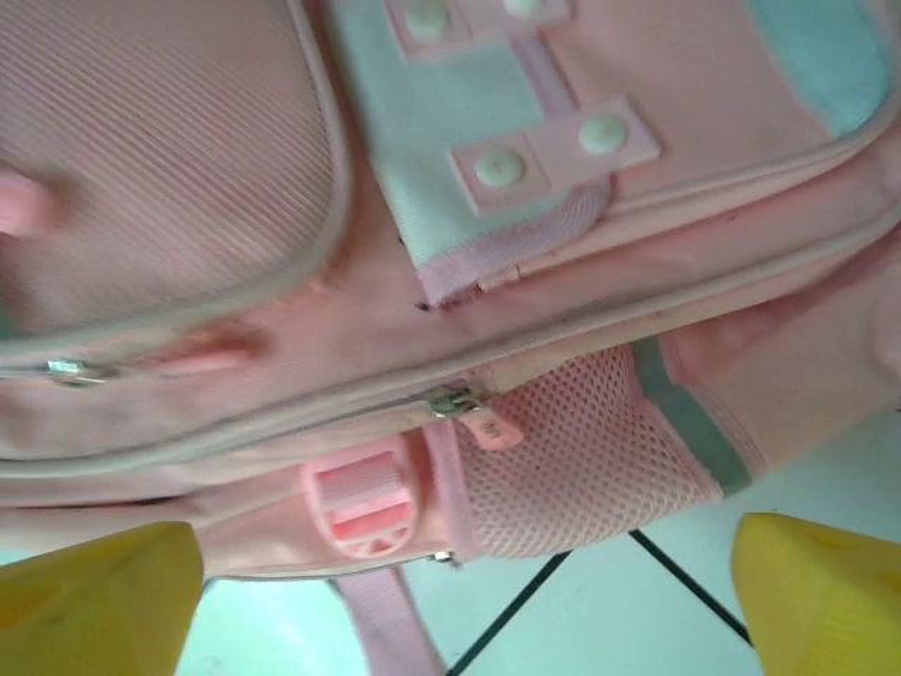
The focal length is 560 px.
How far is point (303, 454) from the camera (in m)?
0.17
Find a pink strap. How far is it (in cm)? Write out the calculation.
Location: (399, 647)
Endpoints: (361, 638), (419, 615)
Span in the image = sqrt((419 - 361)^2 + (638 - 615)^2) = 62 px
Real span ≈ 2.6 cm
Depth = focal length * real span / span in the image = 560 * 2.6 / 62 = 23.5 cm
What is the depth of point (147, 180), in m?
0.14
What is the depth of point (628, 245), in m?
0.16
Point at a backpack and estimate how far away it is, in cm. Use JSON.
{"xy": [383, 285], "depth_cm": 16.0}
